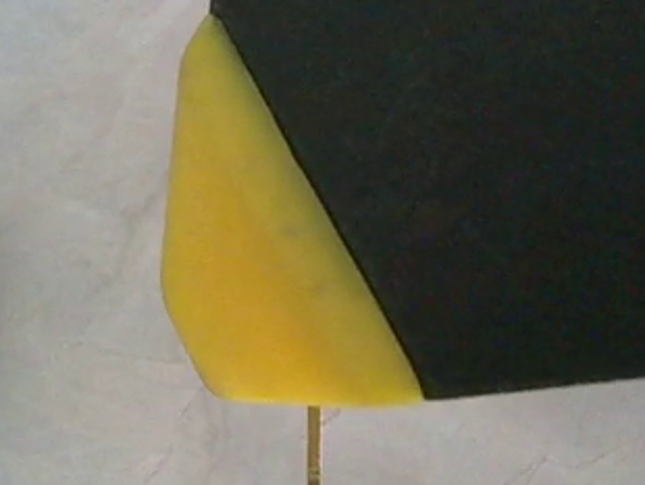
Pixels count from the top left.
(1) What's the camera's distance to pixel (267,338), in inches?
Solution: 2.8 in
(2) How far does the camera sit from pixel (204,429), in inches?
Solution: 13.0 in
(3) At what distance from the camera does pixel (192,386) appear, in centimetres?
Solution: 33.7 cm
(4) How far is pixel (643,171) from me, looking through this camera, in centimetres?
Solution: 5.1 cm
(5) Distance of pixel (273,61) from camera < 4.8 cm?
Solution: No
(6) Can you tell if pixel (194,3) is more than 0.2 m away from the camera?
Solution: Yes
